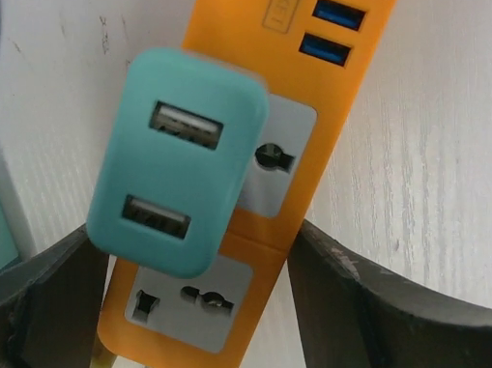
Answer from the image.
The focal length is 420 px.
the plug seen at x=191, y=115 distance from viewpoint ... 74 millimetres
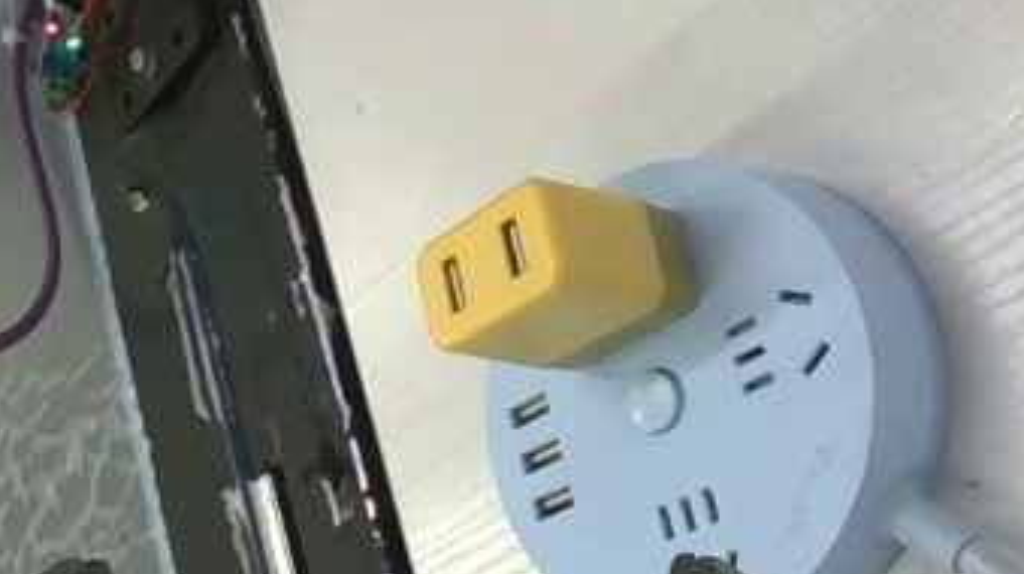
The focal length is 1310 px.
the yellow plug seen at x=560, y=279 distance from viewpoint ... 255 millimetres
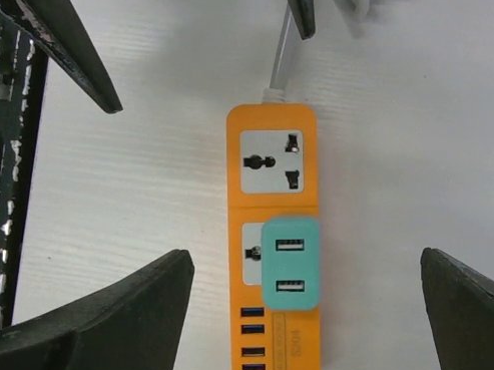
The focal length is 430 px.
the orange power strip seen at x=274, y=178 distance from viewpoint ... 234 millimetres
